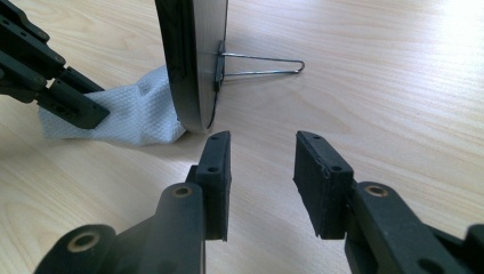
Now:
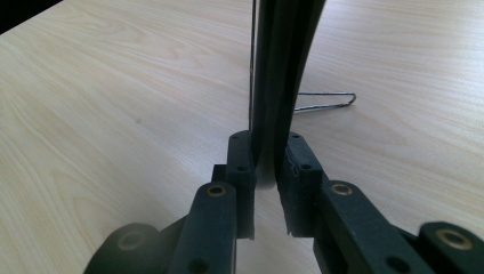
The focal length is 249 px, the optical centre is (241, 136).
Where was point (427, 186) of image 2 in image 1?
[367, 172]
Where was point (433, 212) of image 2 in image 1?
hidden
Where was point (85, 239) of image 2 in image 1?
[17, 247]
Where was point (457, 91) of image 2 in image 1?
[397, 81]
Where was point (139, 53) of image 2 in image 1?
[86, 43]
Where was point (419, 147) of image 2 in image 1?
[361, 135]
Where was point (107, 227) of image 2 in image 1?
[44, 232]
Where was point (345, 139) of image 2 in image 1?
[293, 129]
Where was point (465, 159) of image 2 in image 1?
[400, 145]
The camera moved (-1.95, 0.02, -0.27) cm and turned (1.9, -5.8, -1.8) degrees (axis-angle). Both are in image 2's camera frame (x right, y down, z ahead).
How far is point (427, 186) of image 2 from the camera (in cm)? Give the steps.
In image 1: (367, 172)
Lens distortion: small
Without the rotation = (367, 172) rotated by (-1.9, 5.8, 1.8) degrees = (400, 188)
Disparity in x = 400 − 427 = -27 px
Pixels from centre = 400 − 241 = 159 px
Depth = (focal length × move right − pixels from centre × move ahead) / disparity = (249 × (-1.95) − 159 × (-0.27)) / (-27) = (-485.55 − (-42.93)) / (-27) = -442.62 / (-27) = 16.4 cm
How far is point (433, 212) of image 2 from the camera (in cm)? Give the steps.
In image 1: hidden, so can't triangulate
Depth by eye ≈ 14.5 cm
